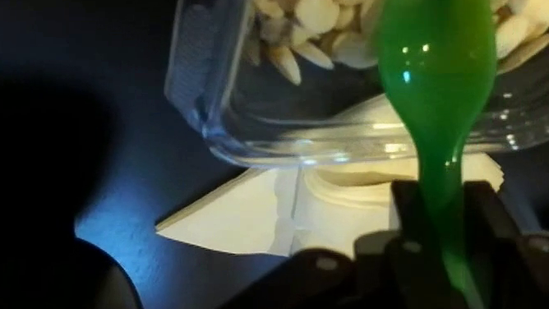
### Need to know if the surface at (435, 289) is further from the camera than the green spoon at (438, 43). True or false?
False

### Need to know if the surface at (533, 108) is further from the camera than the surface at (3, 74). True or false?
False

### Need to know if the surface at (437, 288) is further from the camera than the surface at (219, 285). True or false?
False

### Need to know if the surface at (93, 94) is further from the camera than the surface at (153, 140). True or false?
False

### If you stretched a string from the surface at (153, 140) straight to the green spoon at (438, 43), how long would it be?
17.3 centimeters

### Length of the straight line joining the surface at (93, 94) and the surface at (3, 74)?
3.3 centimeters

